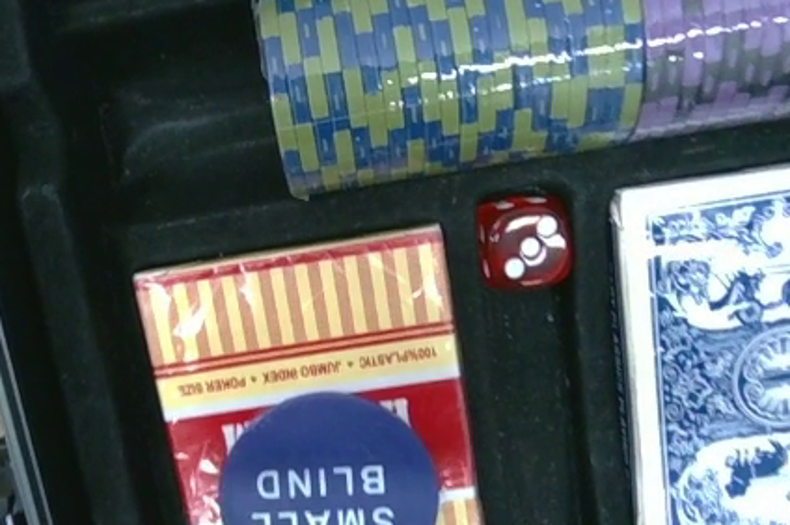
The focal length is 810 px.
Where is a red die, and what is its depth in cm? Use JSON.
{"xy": [524, 231], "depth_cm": 16.9}
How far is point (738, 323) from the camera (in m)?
0.171
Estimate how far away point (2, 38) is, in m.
0.149
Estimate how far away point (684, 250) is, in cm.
16.8
